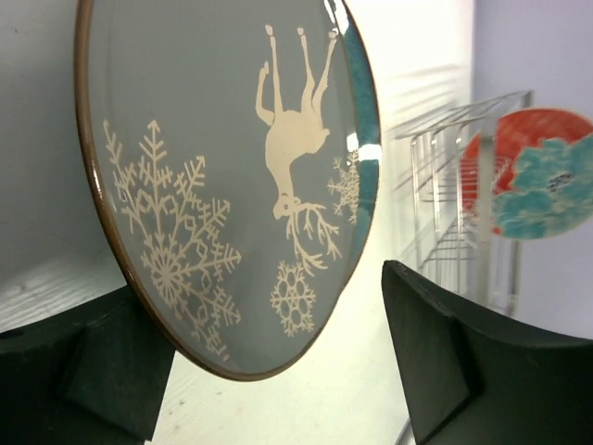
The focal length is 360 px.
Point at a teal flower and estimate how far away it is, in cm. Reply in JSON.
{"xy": [548, 201], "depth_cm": 51.2}
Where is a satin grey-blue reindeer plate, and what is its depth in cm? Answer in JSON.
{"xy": [227, 113], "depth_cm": 16.3}
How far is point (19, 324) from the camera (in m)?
0.149
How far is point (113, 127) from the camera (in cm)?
11.3
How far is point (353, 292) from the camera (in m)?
0.394
